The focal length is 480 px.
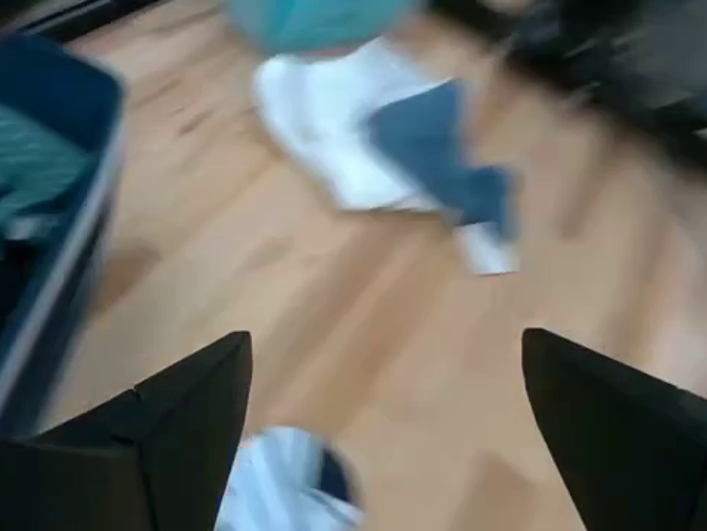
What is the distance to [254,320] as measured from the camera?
0.339 m

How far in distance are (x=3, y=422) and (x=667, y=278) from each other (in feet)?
1.755

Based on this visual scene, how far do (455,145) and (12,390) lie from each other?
344 millimetres

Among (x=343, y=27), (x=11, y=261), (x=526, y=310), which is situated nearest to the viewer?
(x=11, y=261)

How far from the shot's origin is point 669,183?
1.810 feet

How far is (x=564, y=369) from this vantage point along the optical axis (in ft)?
0.292

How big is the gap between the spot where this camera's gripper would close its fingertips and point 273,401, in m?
0.224

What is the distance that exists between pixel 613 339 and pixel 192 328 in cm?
34.8

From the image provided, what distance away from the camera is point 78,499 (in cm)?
4.7

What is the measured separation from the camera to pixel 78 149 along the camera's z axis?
0.264 m

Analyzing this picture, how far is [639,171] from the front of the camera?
0.548m

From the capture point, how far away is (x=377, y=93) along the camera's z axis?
43.2cm

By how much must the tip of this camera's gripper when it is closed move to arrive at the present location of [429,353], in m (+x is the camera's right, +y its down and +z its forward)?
(0.048, 0.046, 0.251)

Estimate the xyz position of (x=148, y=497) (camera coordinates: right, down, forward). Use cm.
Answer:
(-2.6, 3.0, 6.0)

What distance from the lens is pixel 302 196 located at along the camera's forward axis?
40.7 centimetres

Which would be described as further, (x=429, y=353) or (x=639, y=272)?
(x=639, y=272)

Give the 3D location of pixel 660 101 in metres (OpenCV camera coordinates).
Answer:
(0.361, -0.193, 0.560)

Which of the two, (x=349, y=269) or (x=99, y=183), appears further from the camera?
(x=349, y=269)

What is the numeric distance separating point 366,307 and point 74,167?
21.3 cm

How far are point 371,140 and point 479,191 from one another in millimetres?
103

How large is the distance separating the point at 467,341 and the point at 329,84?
0.243 meters

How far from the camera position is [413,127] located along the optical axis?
40.0 cm

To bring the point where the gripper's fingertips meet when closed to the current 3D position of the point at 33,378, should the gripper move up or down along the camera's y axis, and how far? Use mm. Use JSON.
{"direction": "down", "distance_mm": 33}

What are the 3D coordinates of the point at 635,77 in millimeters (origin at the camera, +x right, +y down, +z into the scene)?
(332, -221, 562)

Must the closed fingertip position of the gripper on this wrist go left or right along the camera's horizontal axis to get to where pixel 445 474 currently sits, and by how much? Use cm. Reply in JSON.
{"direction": "right", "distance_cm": 5.2}

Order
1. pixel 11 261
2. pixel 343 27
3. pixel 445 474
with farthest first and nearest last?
pixel 343 27 > pixel 445 474 > pixel 11 261

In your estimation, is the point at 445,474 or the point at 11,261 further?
the point at 445,474
